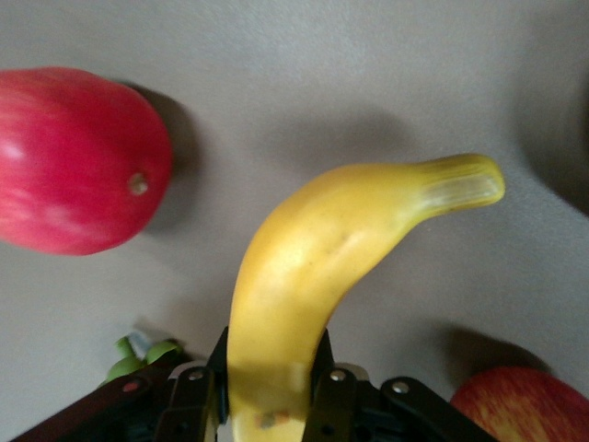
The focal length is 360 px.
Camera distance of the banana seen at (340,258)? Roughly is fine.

About 0.11 meters.

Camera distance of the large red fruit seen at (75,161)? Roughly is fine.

About 0.12 meters.

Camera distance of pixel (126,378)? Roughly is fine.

About 0.11 meters.

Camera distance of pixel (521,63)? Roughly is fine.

About 0.14 meters.

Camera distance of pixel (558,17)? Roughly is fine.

About 0.13 meters.

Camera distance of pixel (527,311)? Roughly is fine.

About 0.17 meters.

